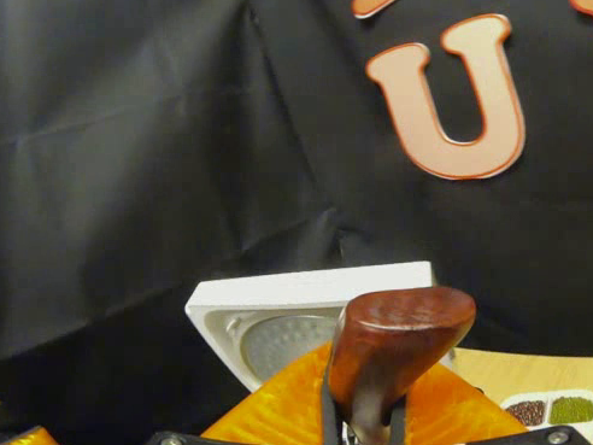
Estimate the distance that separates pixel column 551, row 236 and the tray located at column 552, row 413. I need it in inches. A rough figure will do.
14in

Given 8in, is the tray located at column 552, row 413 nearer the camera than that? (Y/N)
N

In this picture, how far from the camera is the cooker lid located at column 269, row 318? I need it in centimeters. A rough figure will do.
32cm

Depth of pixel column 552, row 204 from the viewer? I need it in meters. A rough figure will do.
0.54m

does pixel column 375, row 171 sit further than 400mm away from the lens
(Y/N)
Y

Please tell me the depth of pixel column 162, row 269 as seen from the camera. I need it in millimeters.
902mm

